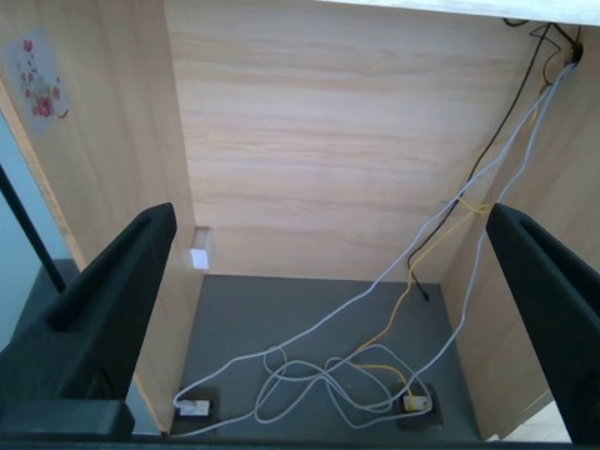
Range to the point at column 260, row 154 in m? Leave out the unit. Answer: 0.977
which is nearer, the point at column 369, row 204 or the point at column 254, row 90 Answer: point at column 254, row 90
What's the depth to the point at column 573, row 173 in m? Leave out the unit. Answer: 0.786
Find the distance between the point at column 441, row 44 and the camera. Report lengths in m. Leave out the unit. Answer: 0.815
